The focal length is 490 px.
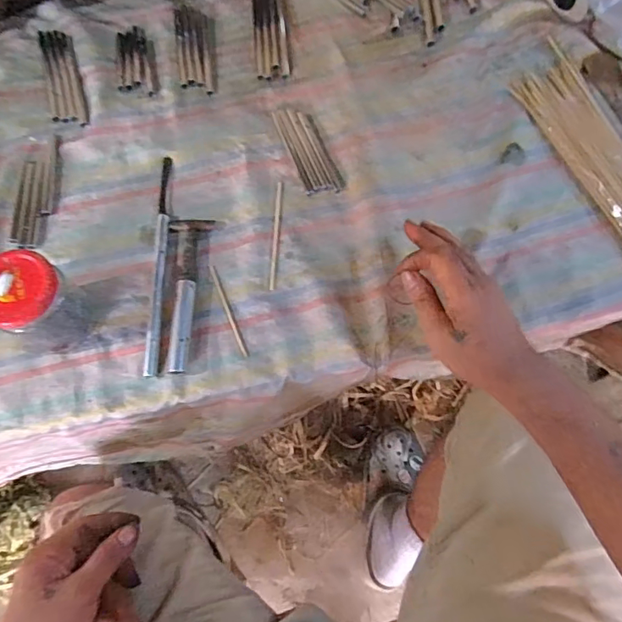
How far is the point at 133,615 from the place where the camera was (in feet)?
1.343

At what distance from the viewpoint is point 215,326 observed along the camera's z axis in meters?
0.478

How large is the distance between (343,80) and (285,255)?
22.3cm

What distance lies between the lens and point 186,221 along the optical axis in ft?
1.666

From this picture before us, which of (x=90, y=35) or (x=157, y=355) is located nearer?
(x=157, y=355)

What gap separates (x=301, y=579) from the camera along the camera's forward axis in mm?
893

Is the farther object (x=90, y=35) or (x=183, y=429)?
(x=90, y=35)

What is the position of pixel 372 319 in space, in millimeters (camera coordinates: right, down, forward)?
(59, 8, 479)

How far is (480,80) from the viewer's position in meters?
0.562

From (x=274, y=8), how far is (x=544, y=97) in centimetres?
33.6

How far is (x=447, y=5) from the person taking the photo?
0.594 metres

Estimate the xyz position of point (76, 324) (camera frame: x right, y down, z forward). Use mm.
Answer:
(-218, 13, 457)

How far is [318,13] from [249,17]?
3.29 inches

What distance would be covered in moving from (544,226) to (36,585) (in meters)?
0.553

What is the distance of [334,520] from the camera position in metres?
0.920

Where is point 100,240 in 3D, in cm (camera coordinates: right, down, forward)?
(-21.8, -7.3, 50.8)

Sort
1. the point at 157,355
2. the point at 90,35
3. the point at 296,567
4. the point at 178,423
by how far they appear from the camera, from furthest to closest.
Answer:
the point at 296,567
the point at 90,35
the point at 178,423
the point at 157,355

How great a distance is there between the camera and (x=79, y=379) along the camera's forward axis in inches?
18.07

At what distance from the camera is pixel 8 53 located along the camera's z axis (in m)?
0.573

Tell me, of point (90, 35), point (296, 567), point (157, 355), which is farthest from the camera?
point (296, 567)

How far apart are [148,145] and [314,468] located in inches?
25.31

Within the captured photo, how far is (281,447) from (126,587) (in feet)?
1.688
